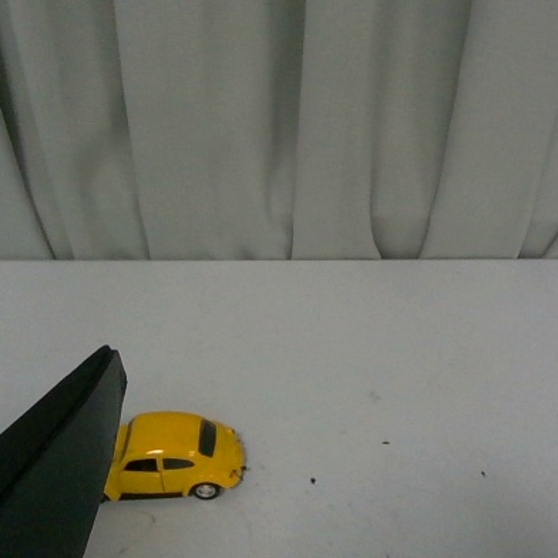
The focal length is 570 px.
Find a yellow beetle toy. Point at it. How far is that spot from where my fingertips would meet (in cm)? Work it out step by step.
Where the fingertips would meet: pixel (325, 350), depth: about 10.0 cm
Yellow beetle toy: pixel (174, 453), depth: about 33.7 cm
Forward = object depth - fingertip depth = 33.7 - 10.0 = 23.7 cm
Right of the fingertips: about -7.1 cm
Down from the fingertips: about 11.5 cm
Straight-line distance = sqrt(forward^2 + right^2 + down^2) = sqrt(23.7^2 + (-7.1)^2 + 11.5^2) = 27.3 cm
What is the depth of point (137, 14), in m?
0.418
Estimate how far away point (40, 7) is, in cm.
42.5
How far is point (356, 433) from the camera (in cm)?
39.6
